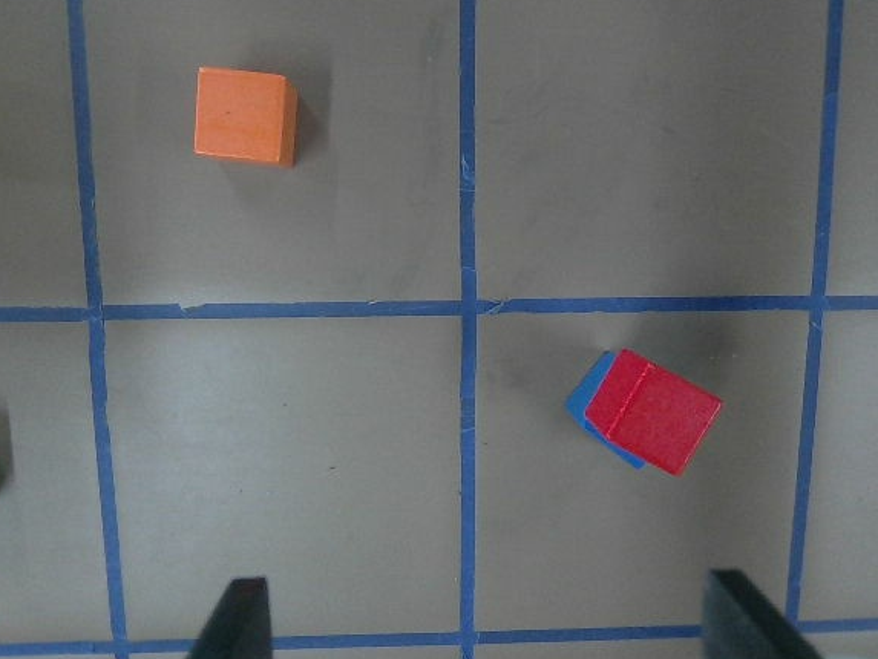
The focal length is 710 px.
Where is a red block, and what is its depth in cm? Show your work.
Position in the image: (651, 413)
Opposite edges: (601, 385), (700, 440)
Span in the image = √((700 − 601)² + (440 − 385)²) = 113 px
True span ≈ 6.4 cm
Distance = focal length × true span ÷ span in the image = 710 × 6.4 ÷ 113 = 40.2 cm
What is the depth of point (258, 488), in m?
0.49
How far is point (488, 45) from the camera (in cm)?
45.1
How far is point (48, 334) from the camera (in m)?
0.47
